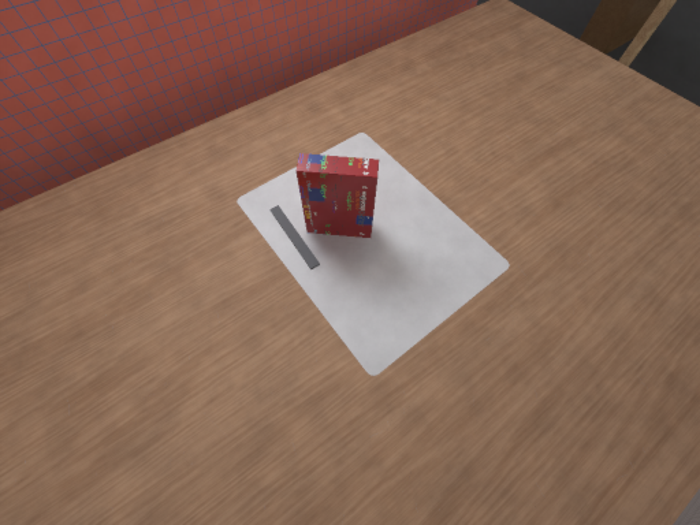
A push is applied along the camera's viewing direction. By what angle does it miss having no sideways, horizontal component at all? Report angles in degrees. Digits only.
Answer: 28
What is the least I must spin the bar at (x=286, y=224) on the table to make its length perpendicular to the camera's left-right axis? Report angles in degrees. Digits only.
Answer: 35
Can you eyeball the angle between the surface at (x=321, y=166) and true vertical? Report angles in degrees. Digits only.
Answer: 88
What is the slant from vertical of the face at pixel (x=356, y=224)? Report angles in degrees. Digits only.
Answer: 0
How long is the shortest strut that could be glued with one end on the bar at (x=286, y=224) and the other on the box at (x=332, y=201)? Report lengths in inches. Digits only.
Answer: 0.6
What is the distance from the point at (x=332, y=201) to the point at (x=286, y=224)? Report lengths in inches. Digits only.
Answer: 5.3
